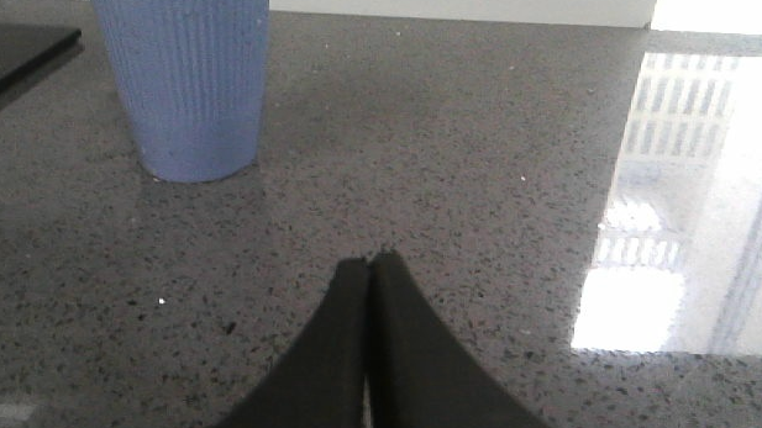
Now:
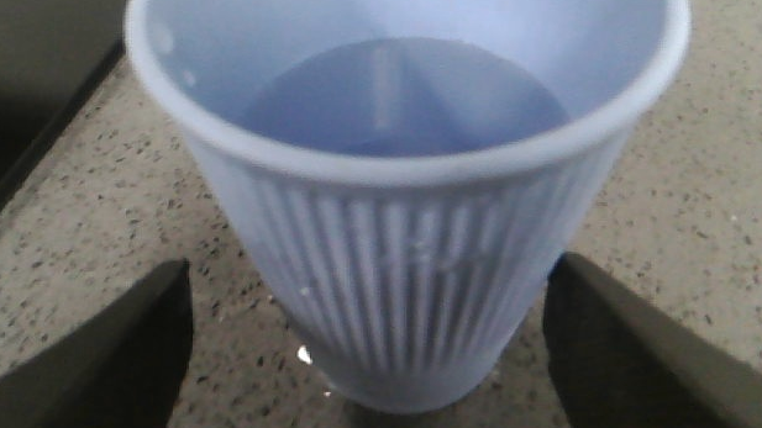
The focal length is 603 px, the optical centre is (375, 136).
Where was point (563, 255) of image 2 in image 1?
on the gripper
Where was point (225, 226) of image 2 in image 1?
[96, 133]
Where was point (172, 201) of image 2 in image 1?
[62, 125]
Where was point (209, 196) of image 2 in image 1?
[86, 125]
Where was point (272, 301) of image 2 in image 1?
[123, 156]
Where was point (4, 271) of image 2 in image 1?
out of view
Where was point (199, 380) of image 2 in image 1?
[76, 179]
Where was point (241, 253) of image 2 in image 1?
[105, 142]
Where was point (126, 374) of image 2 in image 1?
on the gripper
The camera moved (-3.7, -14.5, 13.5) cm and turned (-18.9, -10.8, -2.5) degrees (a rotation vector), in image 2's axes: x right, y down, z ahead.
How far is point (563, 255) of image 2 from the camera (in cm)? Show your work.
In image 1: it moves with the camera, so can't triangulate
Depth ~ 11.2 cm
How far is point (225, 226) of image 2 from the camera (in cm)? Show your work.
In image 1: (96, 133)
Lens distortion: small
Corrected for the turn = (96, 133) rotated by (18.9, 10.8, 2.5) degrees = (218, -77)
Parallax in y = -77 - 226 = -303 px
Pixels from centre = -77 - 136 = -213 px
Depth = (focal length * move down - pixels from centre * move ahead) / parallax = (603 * (-14.5) - (-213) * 13.5) / (-303) = (-8743.5 - (-2875.5)) / (-303) = -5868 / (-303) = 19.4 cm
